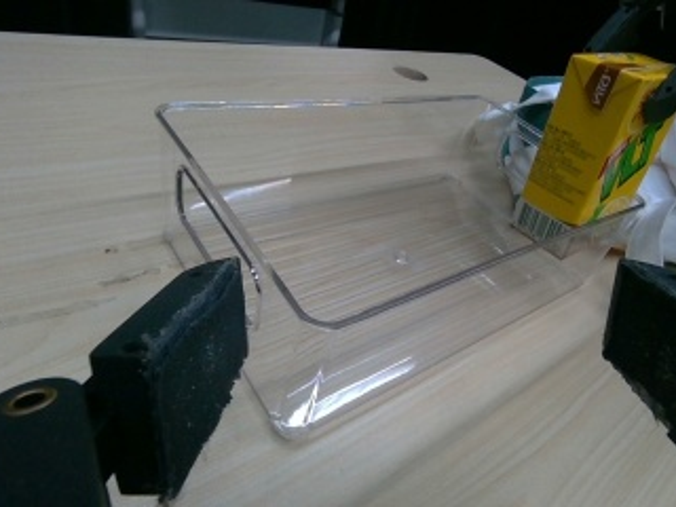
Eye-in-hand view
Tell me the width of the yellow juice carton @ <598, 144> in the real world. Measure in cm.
6.1 centimeters
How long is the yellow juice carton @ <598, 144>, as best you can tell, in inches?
3.7 inches
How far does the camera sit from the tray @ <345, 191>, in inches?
14.1 inches
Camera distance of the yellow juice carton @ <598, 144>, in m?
0.237 meters
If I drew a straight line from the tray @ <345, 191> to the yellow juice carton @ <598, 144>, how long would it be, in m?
0.187 meters
